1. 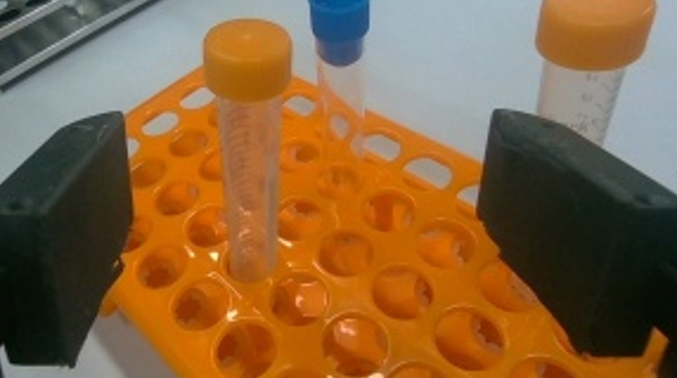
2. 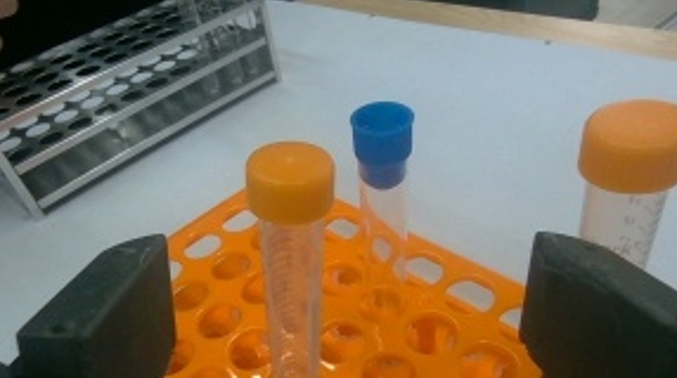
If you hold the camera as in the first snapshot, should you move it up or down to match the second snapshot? Up
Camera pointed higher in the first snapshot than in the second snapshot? No
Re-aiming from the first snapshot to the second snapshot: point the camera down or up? Up
